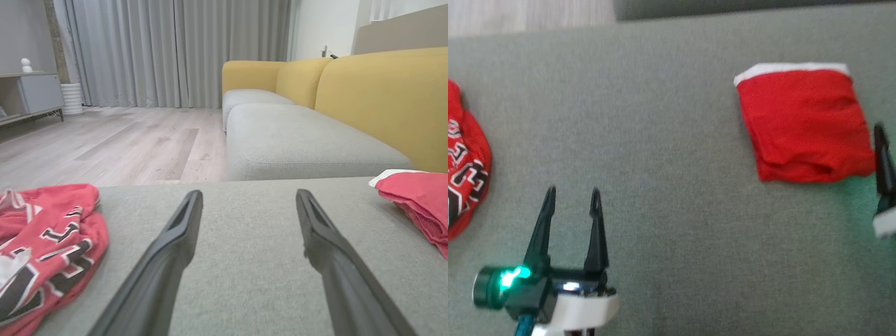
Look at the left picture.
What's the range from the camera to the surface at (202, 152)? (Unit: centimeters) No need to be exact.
175 centimetres
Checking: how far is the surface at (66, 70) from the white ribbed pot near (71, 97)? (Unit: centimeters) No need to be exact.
32 centimetres
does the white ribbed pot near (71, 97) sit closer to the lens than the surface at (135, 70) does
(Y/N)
Y
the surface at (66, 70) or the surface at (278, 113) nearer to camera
The surface at (278, 113)
